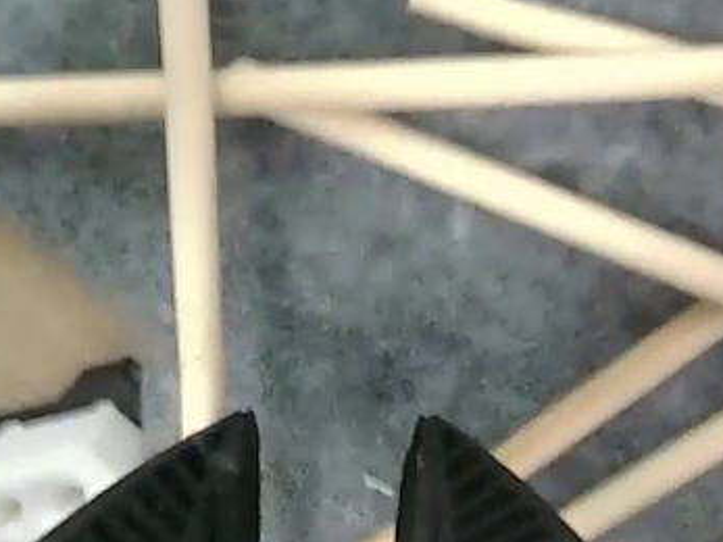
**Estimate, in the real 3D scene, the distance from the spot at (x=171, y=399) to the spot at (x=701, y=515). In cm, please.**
About 8.1cm.

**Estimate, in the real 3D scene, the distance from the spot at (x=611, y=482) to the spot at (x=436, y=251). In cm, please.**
About 4.4cm.

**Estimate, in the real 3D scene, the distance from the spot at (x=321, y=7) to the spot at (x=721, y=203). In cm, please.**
About 5.8cm.

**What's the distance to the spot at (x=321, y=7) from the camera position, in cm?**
It's 12.2cm away.

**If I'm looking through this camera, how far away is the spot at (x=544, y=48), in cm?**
Roughly 12.0cm from the viewpoint.

